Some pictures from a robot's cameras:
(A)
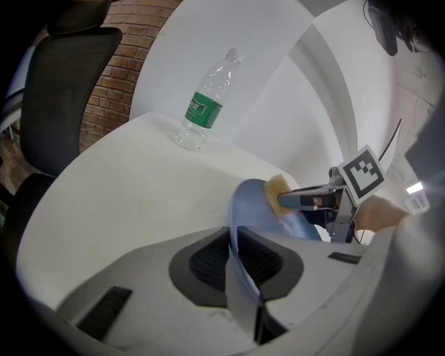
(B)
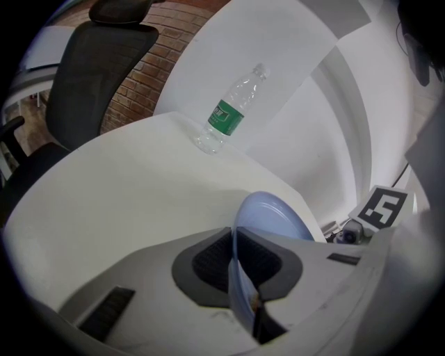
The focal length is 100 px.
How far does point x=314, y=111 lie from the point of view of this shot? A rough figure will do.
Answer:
About 0.45 m.
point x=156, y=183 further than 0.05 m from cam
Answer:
Yes.
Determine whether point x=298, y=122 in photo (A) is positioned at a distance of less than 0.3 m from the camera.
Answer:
No.
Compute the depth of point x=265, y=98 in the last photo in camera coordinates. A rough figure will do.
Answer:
About 0.31 m.
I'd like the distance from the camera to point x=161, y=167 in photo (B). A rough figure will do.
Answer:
About 0.14 m.
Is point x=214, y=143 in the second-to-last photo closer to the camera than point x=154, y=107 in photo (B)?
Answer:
Yes.
